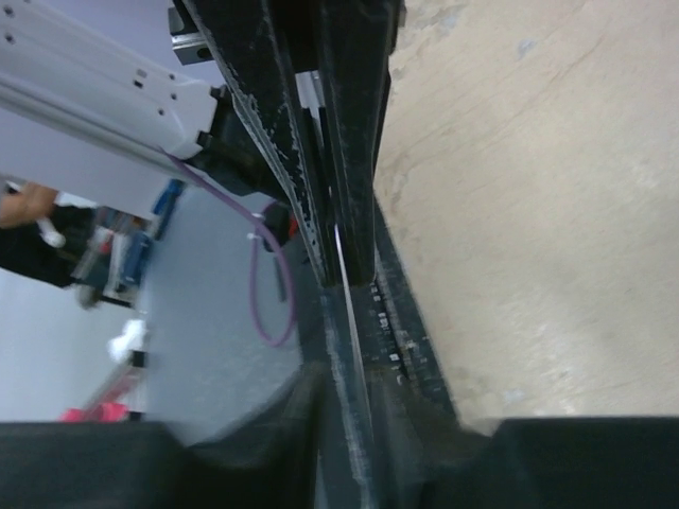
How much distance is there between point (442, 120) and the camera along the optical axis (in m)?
0.41

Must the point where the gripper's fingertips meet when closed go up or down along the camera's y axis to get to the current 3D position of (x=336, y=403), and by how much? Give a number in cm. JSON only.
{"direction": "down", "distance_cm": 9.3}

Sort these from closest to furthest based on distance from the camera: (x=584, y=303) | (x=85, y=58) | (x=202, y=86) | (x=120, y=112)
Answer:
(x=584, y=303)
(x=85, y=58)
(x=120, y=112)
(x=202, y=86)

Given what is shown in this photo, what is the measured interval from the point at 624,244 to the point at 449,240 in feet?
0.43

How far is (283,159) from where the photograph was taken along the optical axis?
12.0 cm

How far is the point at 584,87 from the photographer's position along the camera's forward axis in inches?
12.26

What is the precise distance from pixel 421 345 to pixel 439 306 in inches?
1.30

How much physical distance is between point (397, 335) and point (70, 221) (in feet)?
5.19

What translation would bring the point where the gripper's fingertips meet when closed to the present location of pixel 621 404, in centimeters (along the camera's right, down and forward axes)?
(15.0, 4.3, 9.5)

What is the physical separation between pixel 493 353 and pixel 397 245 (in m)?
0.14

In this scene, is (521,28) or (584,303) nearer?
(584,303)

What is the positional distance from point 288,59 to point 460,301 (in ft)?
0.88

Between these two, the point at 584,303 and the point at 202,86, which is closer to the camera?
the point at 584,303

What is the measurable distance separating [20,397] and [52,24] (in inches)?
116.54

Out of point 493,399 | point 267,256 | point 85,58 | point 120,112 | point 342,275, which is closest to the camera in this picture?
point 342,275

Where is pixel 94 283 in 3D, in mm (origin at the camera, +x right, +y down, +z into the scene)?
(-882, 106, 1676)

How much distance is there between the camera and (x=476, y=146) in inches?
14.66

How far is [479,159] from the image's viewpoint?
367mm

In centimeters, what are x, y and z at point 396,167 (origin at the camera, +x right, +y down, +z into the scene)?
(5.5, -8.4, 44.6)

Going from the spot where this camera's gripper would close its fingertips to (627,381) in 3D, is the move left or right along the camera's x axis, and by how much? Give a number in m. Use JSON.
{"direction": "right", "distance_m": 0.154}

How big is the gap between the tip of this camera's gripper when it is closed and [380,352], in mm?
248

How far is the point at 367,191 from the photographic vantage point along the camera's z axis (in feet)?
0.41

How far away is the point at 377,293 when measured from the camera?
0.41m

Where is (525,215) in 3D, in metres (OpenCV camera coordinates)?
(0.131, -0.027, 0.320)

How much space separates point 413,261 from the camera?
1.289 ft

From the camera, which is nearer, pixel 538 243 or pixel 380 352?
pixel 538 243

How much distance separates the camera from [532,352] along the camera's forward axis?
0.946ft
